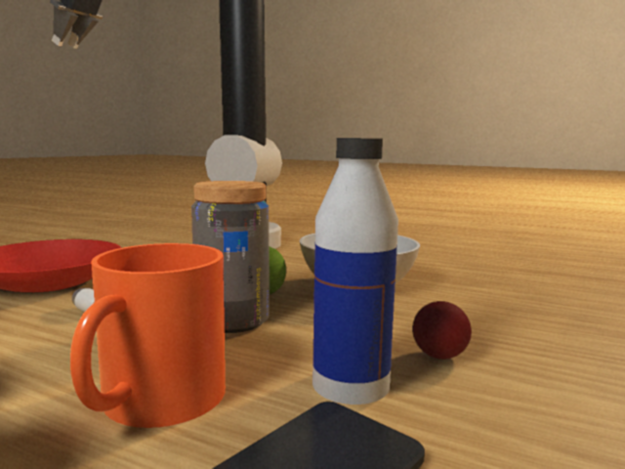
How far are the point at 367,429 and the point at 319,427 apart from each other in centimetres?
2.8

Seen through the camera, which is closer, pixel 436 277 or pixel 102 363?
pixel 102 363

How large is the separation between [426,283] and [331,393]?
0.996ft

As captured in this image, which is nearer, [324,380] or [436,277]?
[324,380]

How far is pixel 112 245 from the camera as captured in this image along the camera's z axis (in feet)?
2.031

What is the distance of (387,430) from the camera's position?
27.8 centimetres

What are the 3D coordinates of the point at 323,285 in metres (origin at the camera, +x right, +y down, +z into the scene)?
(0.007, 0.034, 0.315)

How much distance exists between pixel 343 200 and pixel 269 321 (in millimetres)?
200

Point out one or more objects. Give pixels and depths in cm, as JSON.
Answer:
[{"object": "jar", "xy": [241, 244], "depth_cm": 41.3}, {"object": "bottle", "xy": [354, 278], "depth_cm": 30.3}, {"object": "bowl", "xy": [36, 261], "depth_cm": 61.3}, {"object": "ball", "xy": [441, 329], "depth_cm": 36.8}]

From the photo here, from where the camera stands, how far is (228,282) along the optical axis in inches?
16.40

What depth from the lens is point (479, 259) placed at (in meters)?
0.724

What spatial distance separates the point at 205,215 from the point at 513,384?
274 mm

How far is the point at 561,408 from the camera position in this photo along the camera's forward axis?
1.050ft

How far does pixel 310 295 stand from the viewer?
1.776 ft

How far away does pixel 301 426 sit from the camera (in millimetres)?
280

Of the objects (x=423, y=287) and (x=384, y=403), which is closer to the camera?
(x=384, y=403)

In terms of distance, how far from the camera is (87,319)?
25.0 centimetres

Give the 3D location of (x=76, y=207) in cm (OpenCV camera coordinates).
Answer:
(-57.9, -6.6, 117.4)
